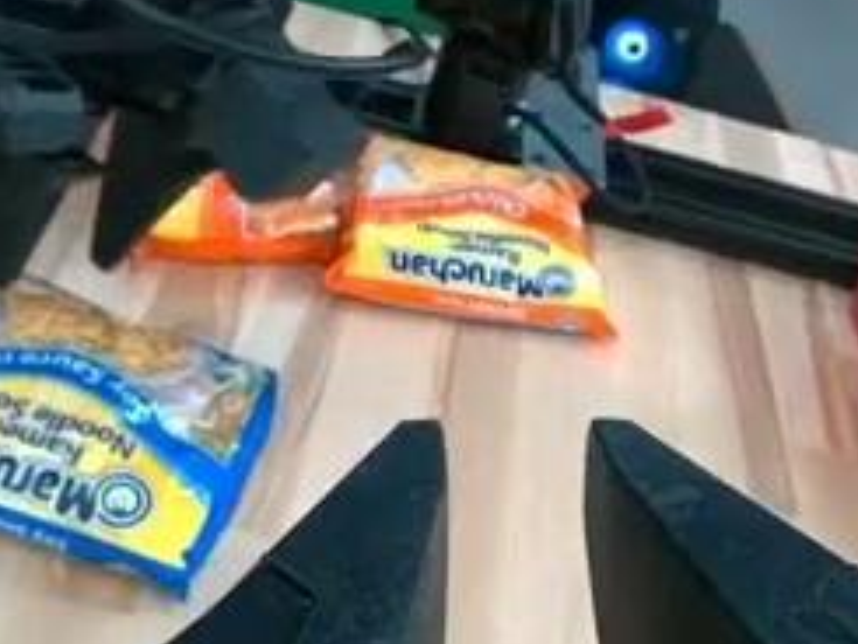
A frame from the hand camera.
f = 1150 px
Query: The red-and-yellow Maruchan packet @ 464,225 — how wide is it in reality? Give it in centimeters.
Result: 12.8 cm
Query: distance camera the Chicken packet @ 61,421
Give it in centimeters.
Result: 40.7 cm
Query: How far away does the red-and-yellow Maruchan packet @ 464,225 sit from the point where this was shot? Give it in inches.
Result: 22.7 in
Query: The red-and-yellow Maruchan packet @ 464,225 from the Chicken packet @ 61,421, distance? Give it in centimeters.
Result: 24.0 cm
